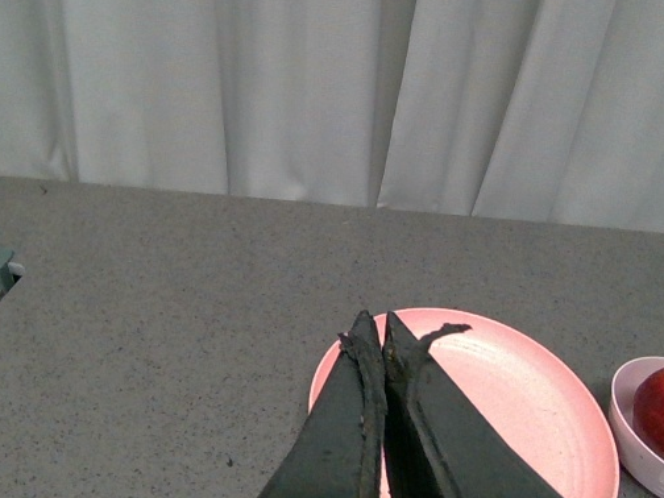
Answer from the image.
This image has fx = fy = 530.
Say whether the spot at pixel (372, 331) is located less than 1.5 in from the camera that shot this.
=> no
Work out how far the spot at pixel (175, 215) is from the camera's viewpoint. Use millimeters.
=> about 660 mm
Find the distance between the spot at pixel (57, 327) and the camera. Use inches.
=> about 19.3 in
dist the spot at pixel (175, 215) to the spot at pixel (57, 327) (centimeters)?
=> about 21.5 cm
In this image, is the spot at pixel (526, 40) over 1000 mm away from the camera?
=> no
